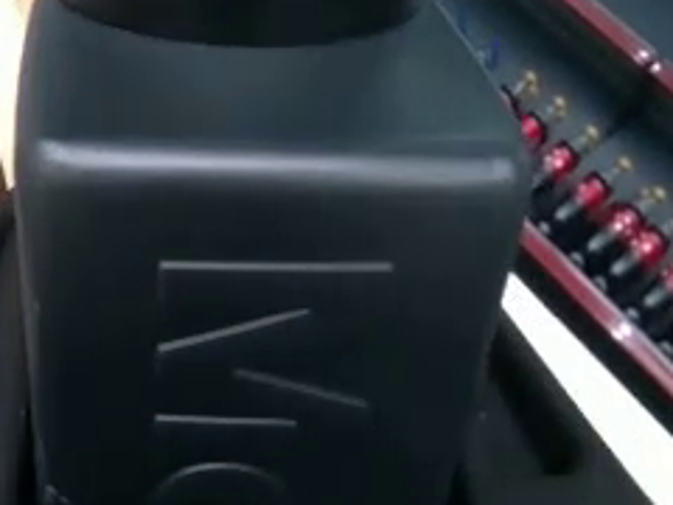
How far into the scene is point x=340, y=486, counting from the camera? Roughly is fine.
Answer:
Along the camera's viewing axis, point x=340, y=486 is 8 cm out.
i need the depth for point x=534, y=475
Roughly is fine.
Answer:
From the lens, point x=534, y=475 is about 9 cm away.
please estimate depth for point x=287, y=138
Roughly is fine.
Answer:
By my estimate, point x=287, y=138 is 6 cm from the camera.
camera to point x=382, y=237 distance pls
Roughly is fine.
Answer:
The camera is separated from point x=382, y=237 by 6 cm.
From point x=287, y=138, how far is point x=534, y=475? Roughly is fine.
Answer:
Going straight from point x=287, y=138 to point x=534, y=475 covers 4 cm.
